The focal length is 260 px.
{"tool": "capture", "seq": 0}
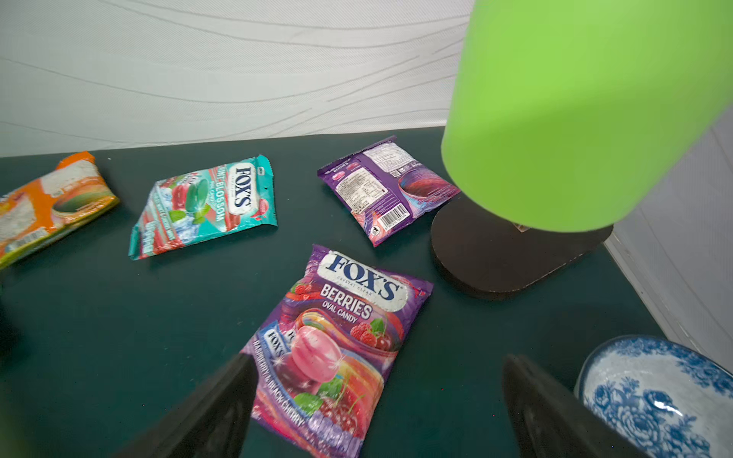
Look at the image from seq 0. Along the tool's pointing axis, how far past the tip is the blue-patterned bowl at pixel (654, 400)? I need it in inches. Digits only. 2.0
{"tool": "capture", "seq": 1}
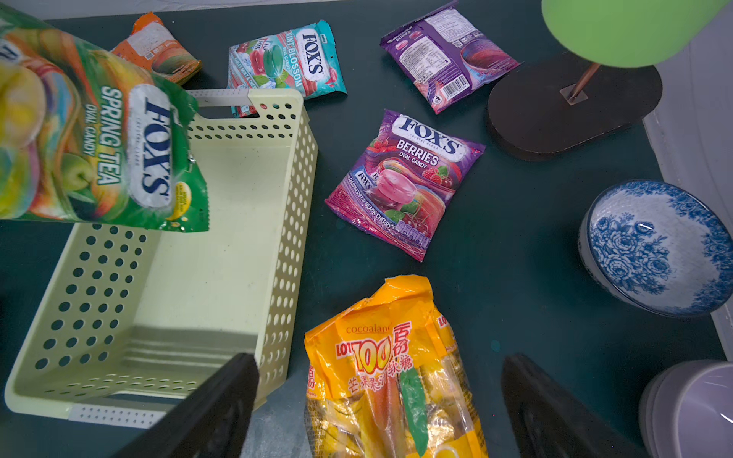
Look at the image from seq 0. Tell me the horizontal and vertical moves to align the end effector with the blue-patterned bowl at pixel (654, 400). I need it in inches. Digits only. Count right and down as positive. [7.9, 4.0]
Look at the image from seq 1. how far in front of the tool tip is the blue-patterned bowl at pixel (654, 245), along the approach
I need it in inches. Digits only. 6.6
